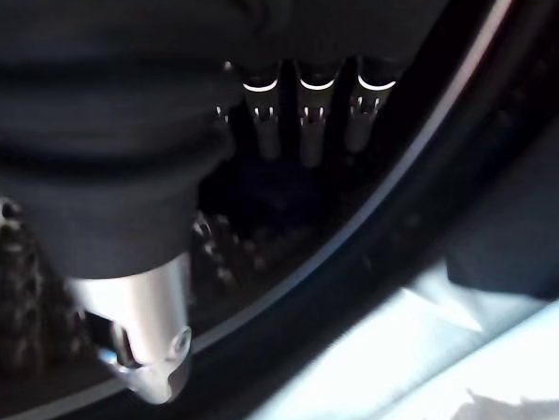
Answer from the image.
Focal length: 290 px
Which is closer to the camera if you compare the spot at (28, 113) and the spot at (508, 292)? The spot at (28, 113)
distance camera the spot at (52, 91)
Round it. 0.04m
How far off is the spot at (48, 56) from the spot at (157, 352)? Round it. 0.07m
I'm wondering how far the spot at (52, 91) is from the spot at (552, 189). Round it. 0.21m
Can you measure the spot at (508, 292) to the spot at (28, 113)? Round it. 0.21m
